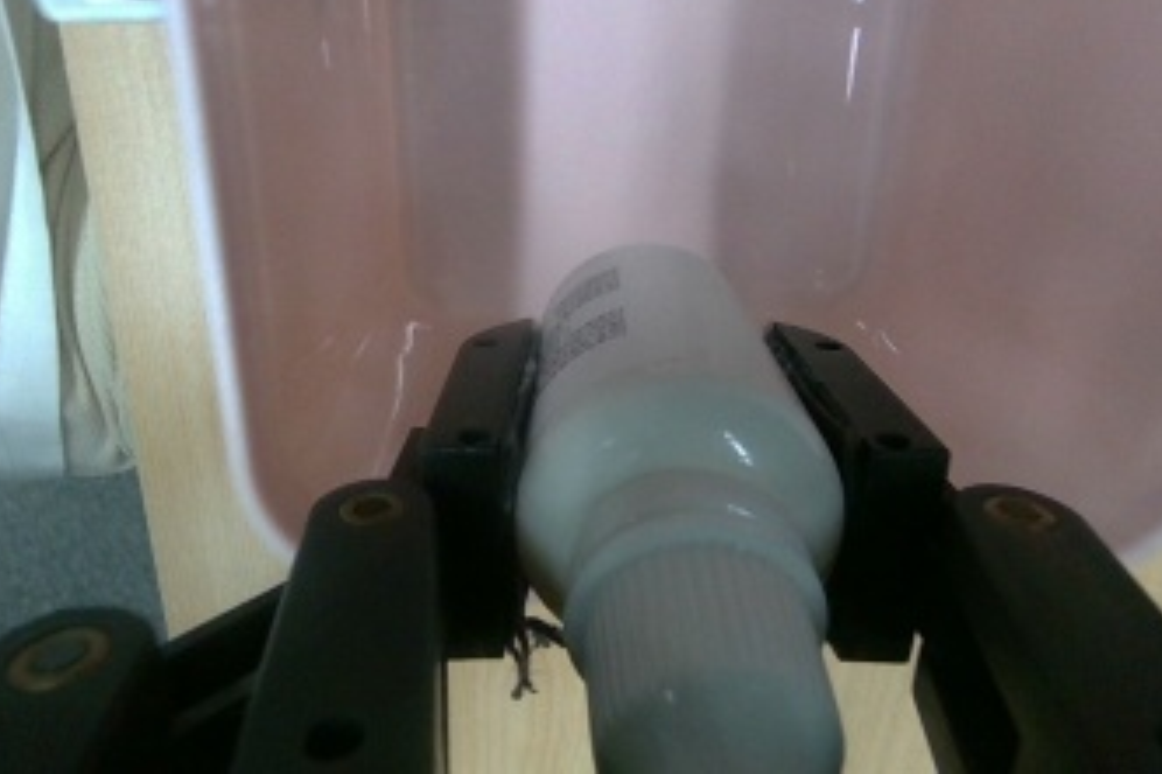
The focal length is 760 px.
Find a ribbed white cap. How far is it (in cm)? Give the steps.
Position in the image: (694, 642)
Endpoints: (589, 696), (817, 643)
Apparent size = sqrt((817 - 589)^2 + (696 - 643)^2) = 234 px
Real size ≈ 1.9 cm
Depth = focal length * real size / apparent size = 760 * 1.9 / 234 = 6.2 cm
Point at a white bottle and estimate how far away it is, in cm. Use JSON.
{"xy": [680, 492], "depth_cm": 6.8}
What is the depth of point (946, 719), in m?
0.07
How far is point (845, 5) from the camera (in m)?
0.21
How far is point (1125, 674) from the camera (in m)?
0.05
